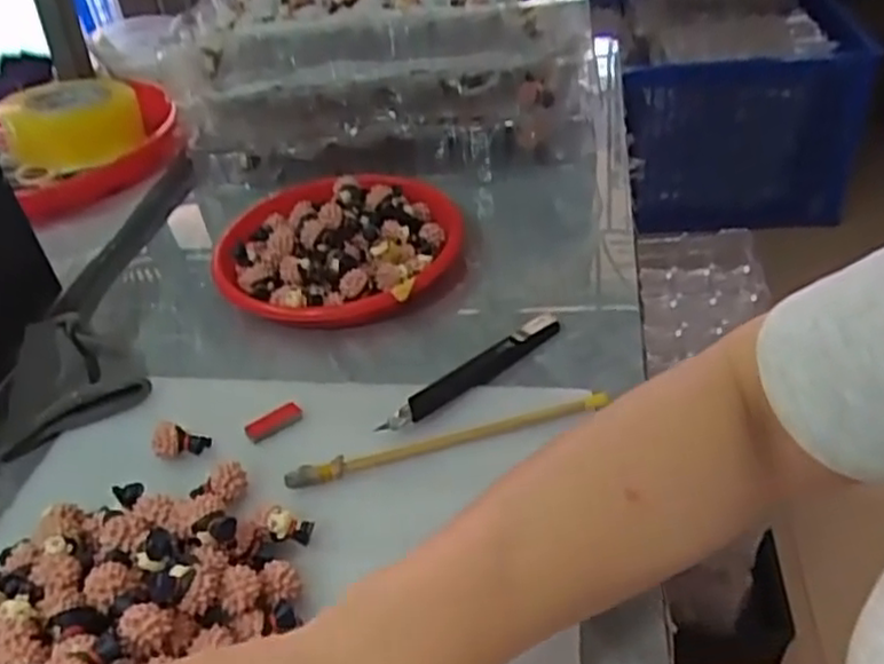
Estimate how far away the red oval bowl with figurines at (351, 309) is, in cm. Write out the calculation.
Edges: (211, 263), (464, 239)
Actual size across the line of sight ≈ 18.1 cm
Size in the image = √((464 − 211)² + (263 − 239)²) = 254 px
Focal length ≈ 790 px
Depth = focal length × actual size / size in the image = 790 × 18.1 / 254 = 56.3 cm
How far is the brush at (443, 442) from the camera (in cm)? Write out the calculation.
Edges: (283, 481), (608, 400)
Actual size across the line of sight ≈ 18.3 cm
Size in the image = √((608 − 283)² + (481 − 400)²) = 335 px
Depth = focal length × actual size / size in the image = 790 × 18.3 / 335 = 43.2 cm
